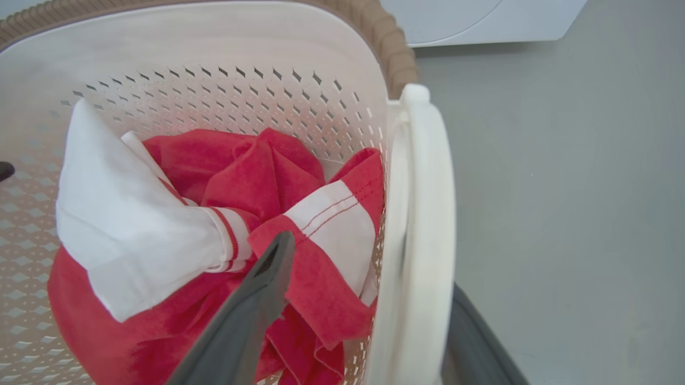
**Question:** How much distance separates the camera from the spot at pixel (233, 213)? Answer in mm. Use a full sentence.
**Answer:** The range from the camera to the spot at pixel (233, 213) is 147 millimeters.

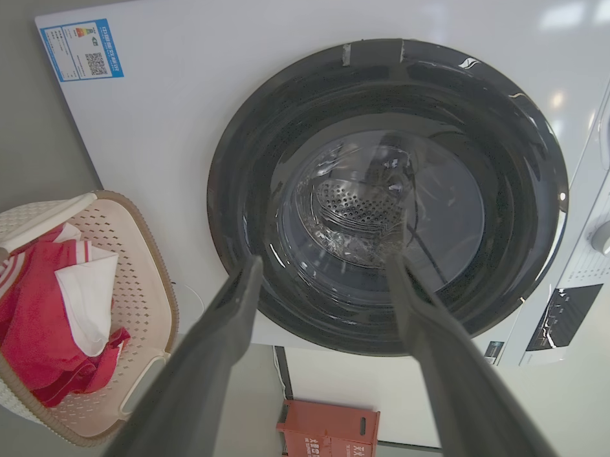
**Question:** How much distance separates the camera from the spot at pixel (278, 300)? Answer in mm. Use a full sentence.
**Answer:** The range from the camera to the spot at pixel (278, 300) is 543 millimeters.

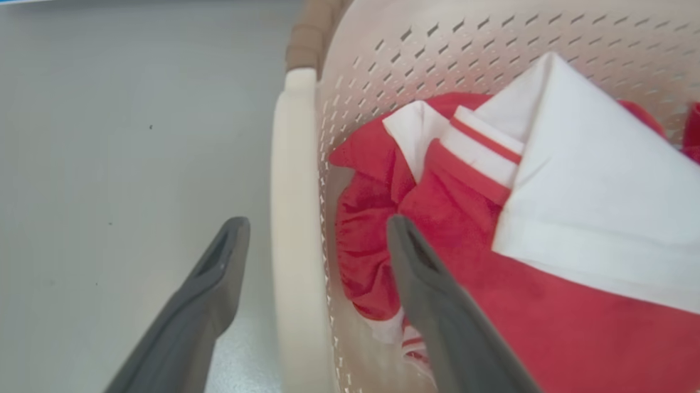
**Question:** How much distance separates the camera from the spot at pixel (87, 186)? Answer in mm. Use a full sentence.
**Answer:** The range from the camera to the spot at pixel (87, 186) is 214 millimeters.

